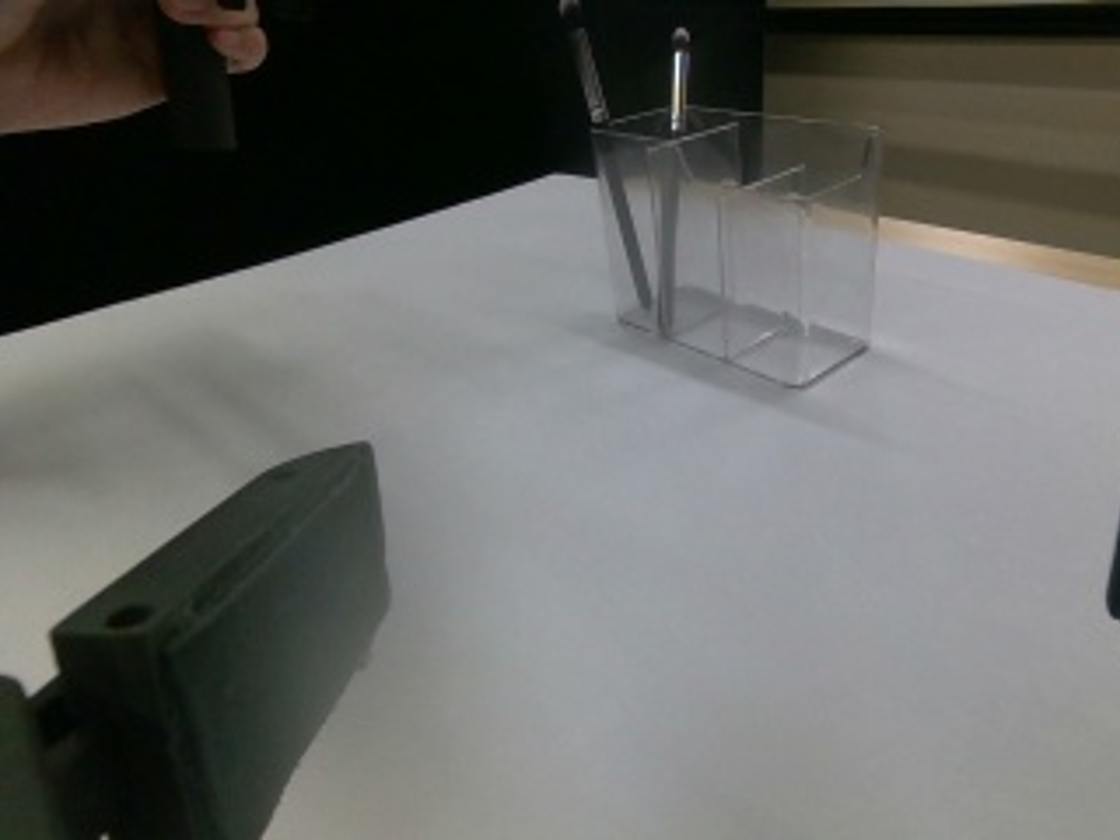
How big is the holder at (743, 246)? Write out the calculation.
Actual size ≈ 12.9 cm
Edge pixels: (609, 241), (875, 252)
Size in the image = √((875 − 609)² + (252 − 241)²) = 266 px
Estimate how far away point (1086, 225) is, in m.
1.383
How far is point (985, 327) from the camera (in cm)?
36.7
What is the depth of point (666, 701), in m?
0.200
